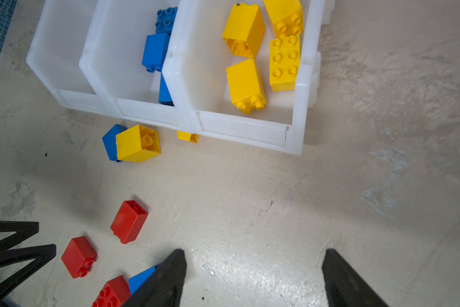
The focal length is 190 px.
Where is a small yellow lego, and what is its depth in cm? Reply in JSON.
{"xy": [247, 90], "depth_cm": 19.5}
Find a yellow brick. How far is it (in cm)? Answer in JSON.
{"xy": [245, 27], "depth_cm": 20.6}
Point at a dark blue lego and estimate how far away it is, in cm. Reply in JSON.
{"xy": [110, 138], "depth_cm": 27.2}
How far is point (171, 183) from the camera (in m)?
0.249
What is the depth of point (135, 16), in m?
0.241
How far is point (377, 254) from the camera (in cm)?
17.1
